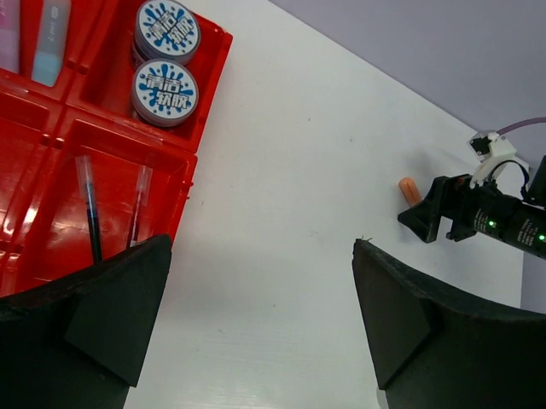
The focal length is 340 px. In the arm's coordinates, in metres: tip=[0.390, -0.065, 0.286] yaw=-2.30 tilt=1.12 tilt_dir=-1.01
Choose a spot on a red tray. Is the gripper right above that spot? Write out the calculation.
Red tray: at (65, 121)
Where the gripper would land: (152, 254)
Error right in the picture ≈ -0.092 m
Error up in the picture ≈ 0.108 m
Picture right, in the arm's axes = (cos(yaw), sin(yaw)) = (cos(-2.30), sin(-2.30)) = (-0.666, -0.746)
Picture up, in the arm's axes = (-sin(yaw), cos(yaw)) = (0.746, -0.666)
Move = error right × picture right + error up × picture up = -0.092 × (-0.666, -0.746) + 0.108 × (0.746, -0.666) = (0.142, -0.003) m
Target = tip + move = (0.390, -0.065) + (0.142, -0.003) = (0.532, -0.068) m
Distance to move = √(0.142² + (-0.003)²) = 0.142 m
Lined up (within 0.02 m)? 0.142 ≥ 0.02, so no
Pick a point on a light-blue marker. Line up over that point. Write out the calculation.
Light-blue marker: at (55, 13)
Where the gripper would land: (152, 254)
Error right in the picture ≈ -0.115 m
Error up in the picture ≈ 0.240 m
Picture right, in the arm's axes = (cos(yaw), sin(yaw)) = (cos(-2.30), sin(-2.30)) = (-0.666, -0.746)
Picture up, in the arm's axes = (-sin(yaw), cos(yaw)) = (0.746, -0.666)
Move = error right × picture right + error up × picture up = -0.115 × (-0.666, -0.746) + 0.240 × (0.746, -0.666) = (0.256, -0.074) m
Target = tip + move = (0.390, -0.065) + (0.256, -0.074) = (0.646, -0.139) m
Distance to move = √(0.256² + (-0.074)²) = 0.266 m
Already lined up (within 0.02 m)? 0.266 ≥ 0.02, so no
